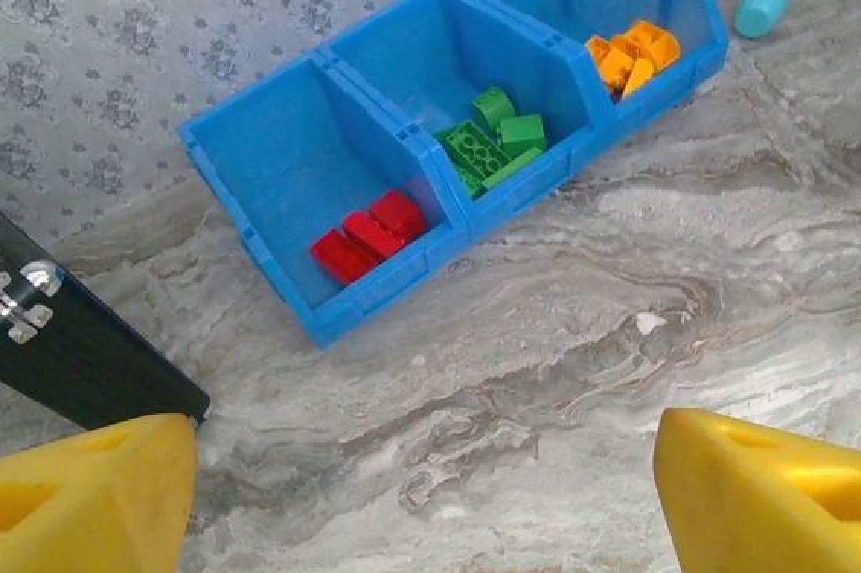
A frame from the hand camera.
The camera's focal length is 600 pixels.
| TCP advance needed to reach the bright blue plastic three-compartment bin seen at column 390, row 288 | 0.340 metres. |
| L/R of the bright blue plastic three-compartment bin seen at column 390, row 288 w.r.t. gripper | Left. |
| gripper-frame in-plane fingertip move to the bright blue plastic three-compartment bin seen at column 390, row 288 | 0.023 metres left, then 0.184 metres down. |
